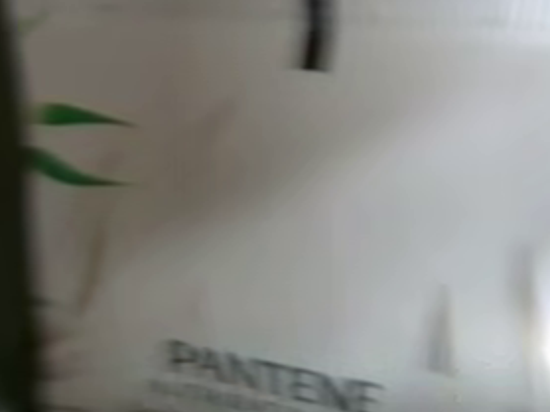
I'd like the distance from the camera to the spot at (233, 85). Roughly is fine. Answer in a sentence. Along the camera's viewing axis, the spot at (233, 85) is 8 cm out.
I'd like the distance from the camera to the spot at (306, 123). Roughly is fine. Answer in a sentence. Along the camera's viewing axis, the spot at (306, 123) is 8 cm out.
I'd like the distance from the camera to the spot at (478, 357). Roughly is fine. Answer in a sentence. Along the camera's viewing axis, the spot at (478, 357) is 7 cm out.
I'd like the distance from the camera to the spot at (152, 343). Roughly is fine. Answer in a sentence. Along the camera's viewing axis, the spot at (152, 343) is 8 cm out.
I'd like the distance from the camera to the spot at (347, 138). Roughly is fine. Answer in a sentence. Along the camera's viewing axis, the spot at (347, 138) is 8 cm out.
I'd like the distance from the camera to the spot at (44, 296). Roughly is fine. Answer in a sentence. Along the camera's viewing axis, the spot at (44, 296) is 8 cm out.
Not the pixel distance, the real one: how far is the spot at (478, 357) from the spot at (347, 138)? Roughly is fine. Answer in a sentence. The vector from the spot at (478, 357) to the spot at (347, 138) has a length of 3 cm.
